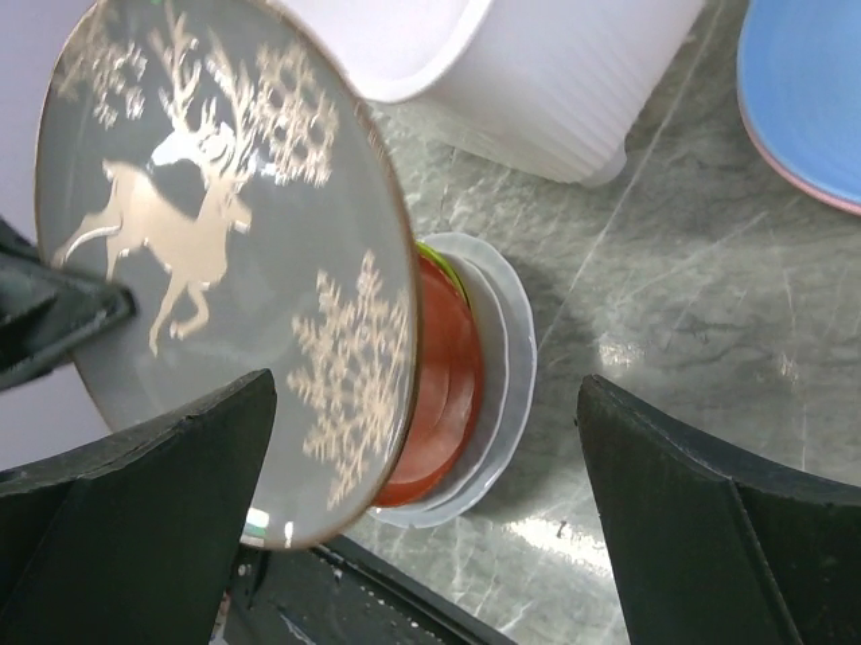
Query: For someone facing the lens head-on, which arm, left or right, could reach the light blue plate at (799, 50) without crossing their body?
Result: Left
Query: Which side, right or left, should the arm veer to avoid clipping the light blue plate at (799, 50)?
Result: Left
